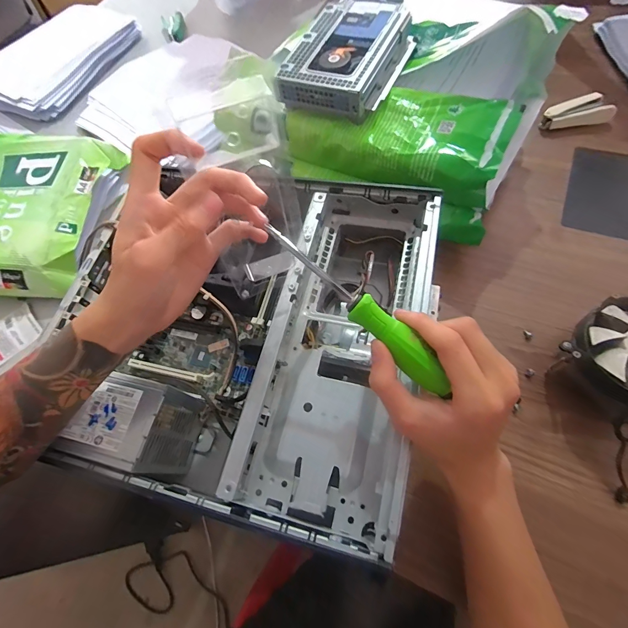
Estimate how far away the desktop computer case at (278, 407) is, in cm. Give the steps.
Opposite edges: (374, 183), (280, 538)
Physical size across the view ≈ 39.1 cm
Size in the image = √((374 − 280)² + (538 − 183)²) = 367 px
Focal length ≈ 350 px
Depth = focal length × physical size ÷ size in the image = 350 × 39.1 ÷ 367 = 37.3 cm
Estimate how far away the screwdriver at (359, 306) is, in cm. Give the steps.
Opposite edges: (270, 224), (448, 399)
Physical size across the view ≈ 17.7 cm
Size in the image = √((448 − 270)² + (399 − 224)²) = 250 px
Depth = focal length × physical size ÷ size in the image = 350 × 17.7 ÷ 250 = 24.8 cm
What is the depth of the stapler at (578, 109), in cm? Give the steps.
Opposite edges: (541, 119), (617, 108)
Physical size across the view ≈ 11.3 cm
Size in the image = √((617 − 541)² + (119 − 108)²) = 77 px
Depth = focal length × physical size ÷ size in the image = 350 × 11.3 ÷ 77 = 51.4 cm
